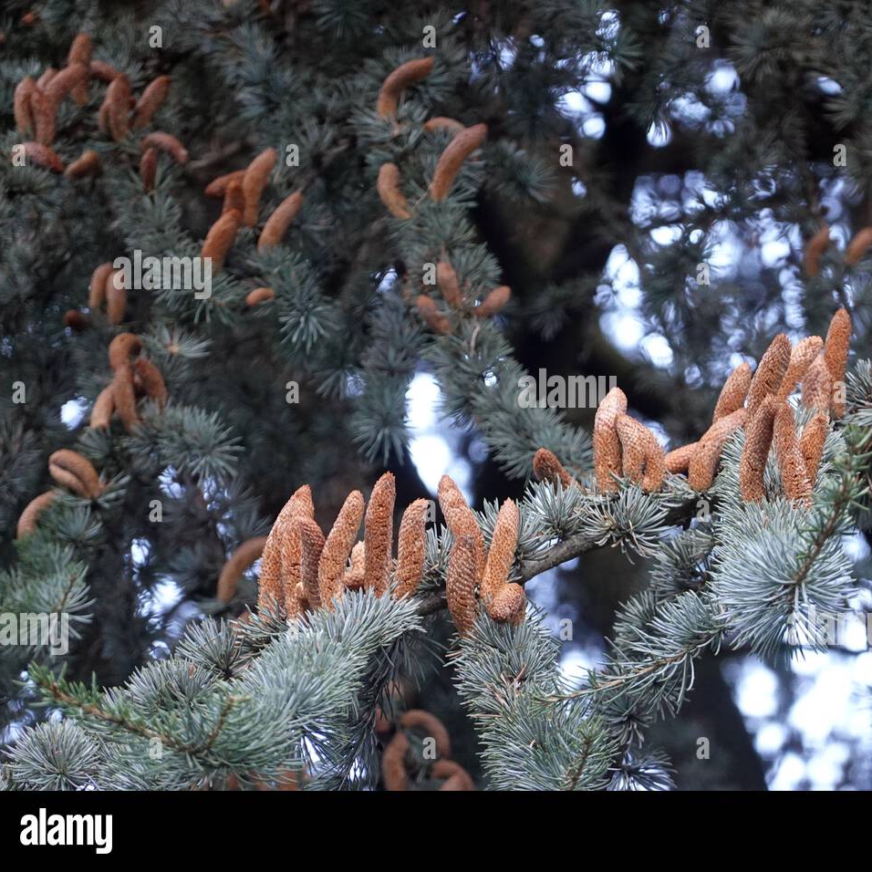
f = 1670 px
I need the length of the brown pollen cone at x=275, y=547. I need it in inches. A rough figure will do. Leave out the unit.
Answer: 2
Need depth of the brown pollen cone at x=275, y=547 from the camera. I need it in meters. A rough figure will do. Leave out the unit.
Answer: 0.62
